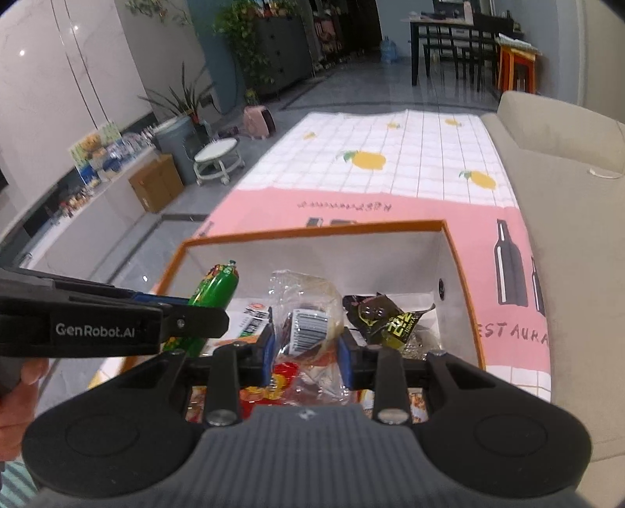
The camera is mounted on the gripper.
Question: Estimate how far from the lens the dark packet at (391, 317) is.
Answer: Around 28.9 centimetres.

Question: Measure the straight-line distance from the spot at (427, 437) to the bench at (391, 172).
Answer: Around 55.9 centimetres.

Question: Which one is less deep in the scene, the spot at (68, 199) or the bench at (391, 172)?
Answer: The bench at (391, 172).

